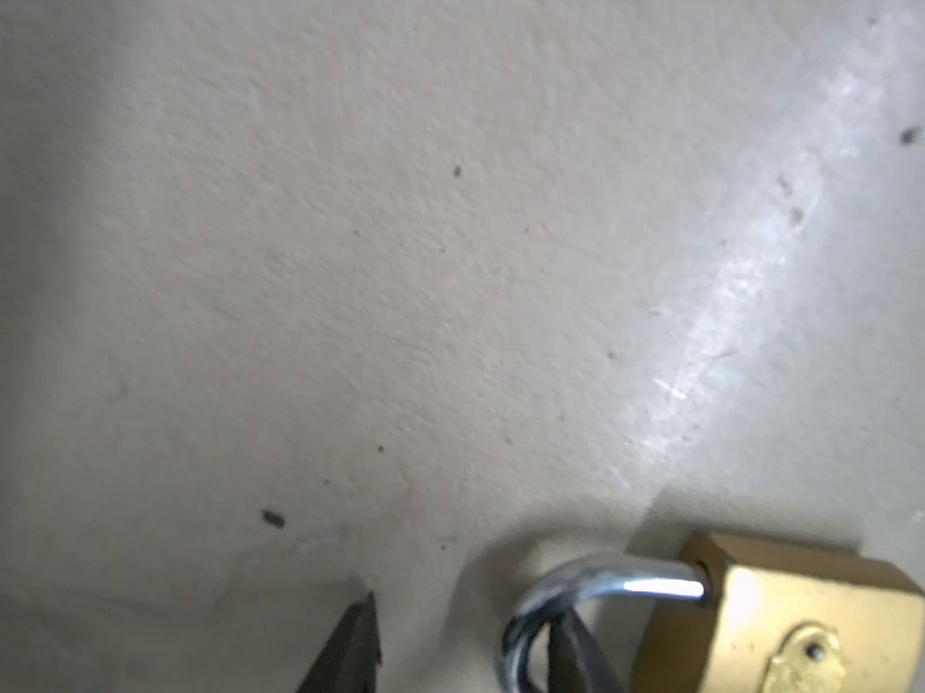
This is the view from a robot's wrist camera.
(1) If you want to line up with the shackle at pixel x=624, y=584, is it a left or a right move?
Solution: right
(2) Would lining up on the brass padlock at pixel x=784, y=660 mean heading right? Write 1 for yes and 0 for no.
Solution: 1
